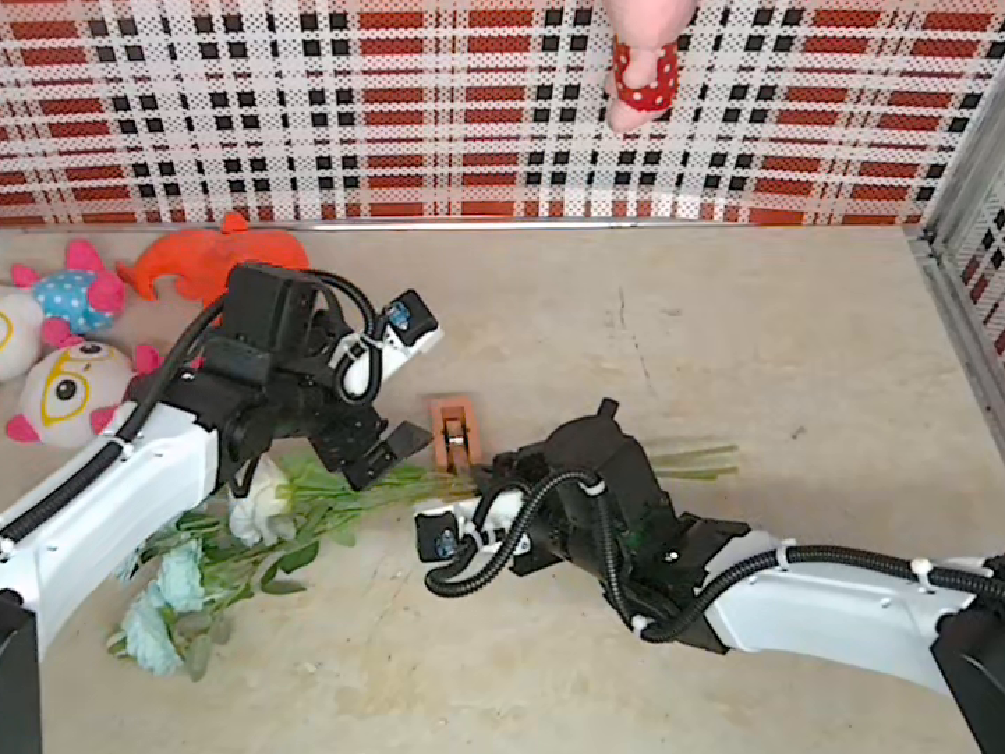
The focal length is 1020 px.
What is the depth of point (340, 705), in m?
0.88
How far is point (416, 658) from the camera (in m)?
0.90
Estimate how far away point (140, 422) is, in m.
0.59
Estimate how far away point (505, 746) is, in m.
0.86
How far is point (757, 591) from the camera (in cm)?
62.1
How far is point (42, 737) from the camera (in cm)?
49.7
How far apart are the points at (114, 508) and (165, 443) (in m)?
0.06
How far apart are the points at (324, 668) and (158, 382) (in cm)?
38.2
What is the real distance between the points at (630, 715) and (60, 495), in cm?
55.6
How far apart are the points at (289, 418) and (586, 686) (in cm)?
37.4
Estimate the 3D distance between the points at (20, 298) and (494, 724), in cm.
65.1
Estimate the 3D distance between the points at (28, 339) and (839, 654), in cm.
83.4
